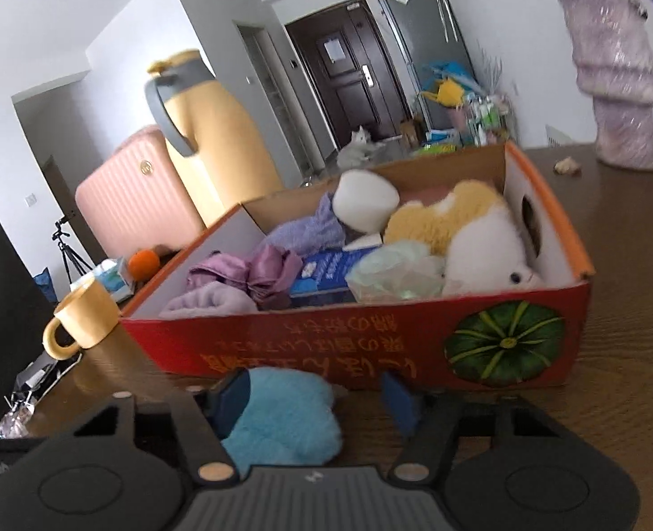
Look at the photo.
the surface at (107,103) distance to camera: 8.6 ft
farther object (the surface at (185,414) | the surface at (287,164)): the surface at (287,164)
viewer distance to the surface at (430,369): 0.5 ft
straight-line distance the surface at (165,344) to the surface at (287,164): 11.0 ft
the surface at (165,344) or the surface at (413,128) in front: the surface at (165,344)
distance between the surface at (185,414) and the surface at (306,117): 14.1 ft
